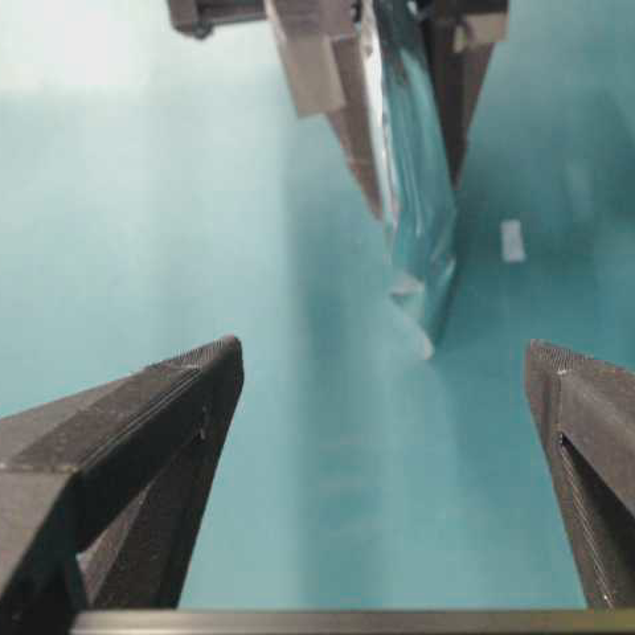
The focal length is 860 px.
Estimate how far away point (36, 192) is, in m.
0.388
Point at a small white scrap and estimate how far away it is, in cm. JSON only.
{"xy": [511, 228], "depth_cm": 38.4}
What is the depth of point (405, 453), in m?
0.363
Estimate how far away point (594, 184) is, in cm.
38.8
